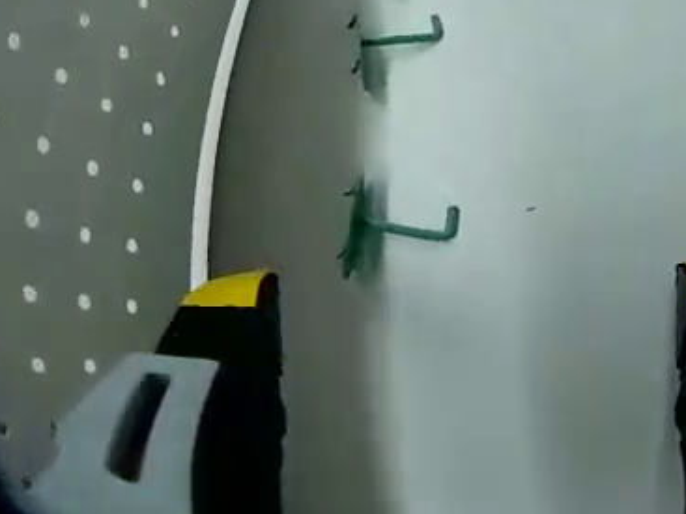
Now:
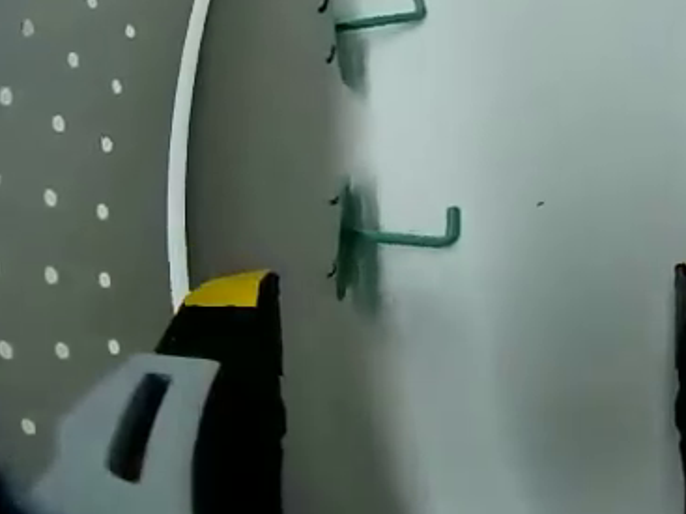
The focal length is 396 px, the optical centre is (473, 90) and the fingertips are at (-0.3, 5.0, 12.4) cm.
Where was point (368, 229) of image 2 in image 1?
[377, 219]
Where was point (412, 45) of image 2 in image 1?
[429, 62]
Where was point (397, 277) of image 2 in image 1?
[400, 265]
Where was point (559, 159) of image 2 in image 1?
[555, 169]
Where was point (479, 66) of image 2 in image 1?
[488, 83]
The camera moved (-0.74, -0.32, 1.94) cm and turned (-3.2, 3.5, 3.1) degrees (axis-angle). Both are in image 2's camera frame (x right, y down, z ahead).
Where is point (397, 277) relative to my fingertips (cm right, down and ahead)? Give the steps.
Match in image 1: (400, 265)
Lens distortion: large, but it has little effect on this depth
Corrected for the turn = (400, 265) rotated by (3.2, -3.5, -3.1) degrees = (386, 245)
Shift in y = 245 - 277 = -32 px
Pixels from centre = 245 - 90 = 155 px
Depth = (focal length * move down - pixels from centre * move ahead) / shift = (396 * (-0.32) - 155 * 1.94) / (-32) = (-126.72 - 300.7) / (-32) = -427.42 / (-32) = 13.4 cm
Right of the camera ~ -2.8 cm
Down from the camera ~ 7.0 cm
From the fingertips = (right, down, depth) - fingertips = (-2.8, 7.0, 13.4) - (-0.3, 5.0, 12.4) = (-2.5, 2.0, 1.0) cm
Between the fingers? no
